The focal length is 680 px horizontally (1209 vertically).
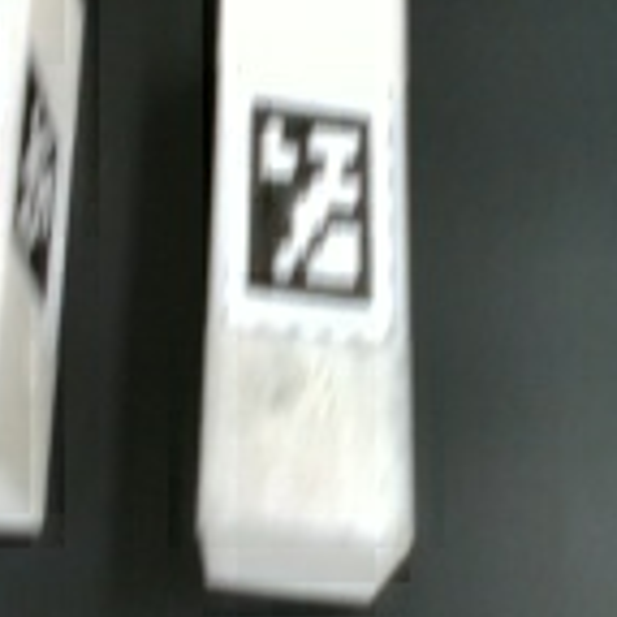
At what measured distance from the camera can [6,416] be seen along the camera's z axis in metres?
0.102

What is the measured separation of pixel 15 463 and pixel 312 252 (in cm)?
5.0

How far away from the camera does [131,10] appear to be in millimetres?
146

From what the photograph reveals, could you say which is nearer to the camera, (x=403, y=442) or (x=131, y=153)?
(x=403, y=442)

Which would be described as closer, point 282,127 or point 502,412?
point 282,127

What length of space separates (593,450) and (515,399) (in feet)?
0.054

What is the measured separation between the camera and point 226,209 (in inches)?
4.15

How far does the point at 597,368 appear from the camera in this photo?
0.140 m

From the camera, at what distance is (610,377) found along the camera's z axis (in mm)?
140

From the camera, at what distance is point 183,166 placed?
14.0 cm

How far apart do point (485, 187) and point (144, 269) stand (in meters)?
0.072

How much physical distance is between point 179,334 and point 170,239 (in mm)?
11

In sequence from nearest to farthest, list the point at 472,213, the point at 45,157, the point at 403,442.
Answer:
the point at 403,442 < the point at 45,157 < the point at 472,213

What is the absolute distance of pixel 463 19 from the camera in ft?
0.508

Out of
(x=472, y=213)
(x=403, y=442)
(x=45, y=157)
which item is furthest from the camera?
(x=472, y=213)

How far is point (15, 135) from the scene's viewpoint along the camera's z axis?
0.107 meters

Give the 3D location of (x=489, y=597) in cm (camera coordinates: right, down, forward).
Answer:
(3.4, 3.1, 12.8)

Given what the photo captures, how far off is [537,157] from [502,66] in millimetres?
14

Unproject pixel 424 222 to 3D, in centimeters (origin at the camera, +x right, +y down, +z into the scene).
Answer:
(2.4, -1.0, 14.3)

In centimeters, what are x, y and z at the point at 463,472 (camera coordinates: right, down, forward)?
(3.0, 1.8, 13.3)

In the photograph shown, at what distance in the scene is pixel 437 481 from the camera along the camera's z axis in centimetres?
13.2

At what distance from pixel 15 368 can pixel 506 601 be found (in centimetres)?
9.0

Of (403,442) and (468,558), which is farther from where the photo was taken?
(468,558)
